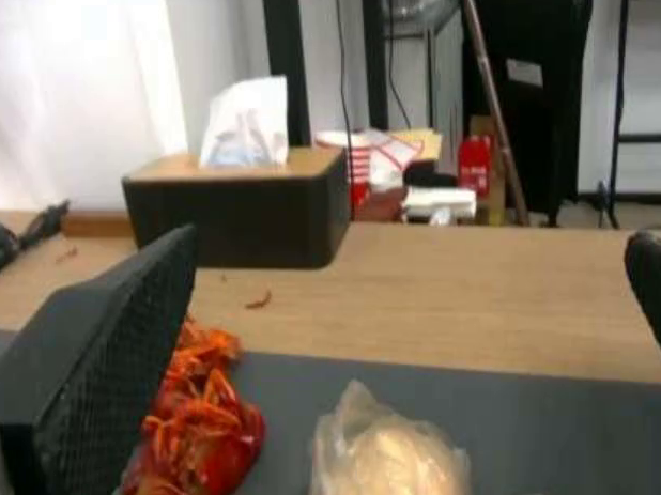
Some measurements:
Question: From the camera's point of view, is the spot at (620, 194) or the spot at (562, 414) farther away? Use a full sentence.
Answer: Of the spot at (562, 414) and the spot at (620, 194), the more distant from the viewpoint is the spot at (620, 194).

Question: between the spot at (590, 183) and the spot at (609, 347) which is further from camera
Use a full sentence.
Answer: Checking the spot at (590, 183) against the spot at (609, 347), the farther from the camera turns out to be the spot at (590, 183).

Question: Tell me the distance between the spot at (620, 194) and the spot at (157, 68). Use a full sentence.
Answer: As the crow flies, the spot at (620, 194) to the spot at (157, 68) is 244.5 cm.

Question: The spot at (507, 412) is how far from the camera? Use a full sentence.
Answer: The range from the camera to the spot at (507, 412) is 34.9 cm.

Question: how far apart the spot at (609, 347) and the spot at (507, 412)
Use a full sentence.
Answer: The vector from the spot at (609, 347) to the spot at (507, 412) has a length of 10.5 cm.

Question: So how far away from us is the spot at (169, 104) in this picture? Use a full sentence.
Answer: From where the picture was taken, the spot at (169, 104) is about 63.9 cm away.

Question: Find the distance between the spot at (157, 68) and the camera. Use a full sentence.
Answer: From where the picture was taken, the spot at (157, 68) is about 61.9 cm away.

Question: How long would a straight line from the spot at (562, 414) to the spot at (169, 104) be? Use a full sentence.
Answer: The 3D distance between the spot at (562, 414) and the spot at (169, 104) comes to 50.8 cm.

